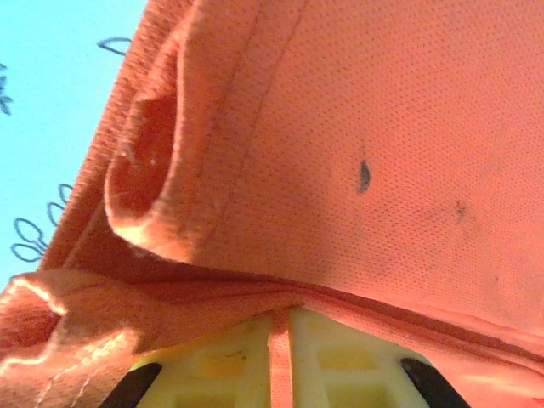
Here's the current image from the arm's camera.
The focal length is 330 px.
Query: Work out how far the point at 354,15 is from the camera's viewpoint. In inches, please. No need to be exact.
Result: Roughly 3 inches.
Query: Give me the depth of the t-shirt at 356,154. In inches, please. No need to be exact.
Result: Maybe 3 inches.
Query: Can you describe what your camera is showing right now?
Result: A close-up of folded orange fabric with stitched hems and a few dark marks, lying over a light blue patterned surface, with your pale yellow gripper fingers at the bottom edge.
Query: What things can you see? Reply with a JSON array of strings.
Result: ["orange fabric with stitched hems", "light blue surface with dark outlined leaf or petal shapes", "pale yellow gripper fingers with dark parts"]
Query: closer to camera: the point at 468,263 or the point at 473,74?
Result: The closer one is the point at 473,74.
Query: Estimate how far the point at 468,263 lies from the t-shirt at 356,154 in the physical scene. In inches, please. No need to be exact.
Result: Estimated: 2 inches.
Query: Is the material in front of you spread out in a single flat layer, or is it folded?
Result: Folded, with overlapping layers
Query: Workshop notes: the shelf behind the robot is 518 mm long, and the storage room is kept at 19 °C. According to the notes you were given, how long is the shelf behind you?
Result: 518 mm
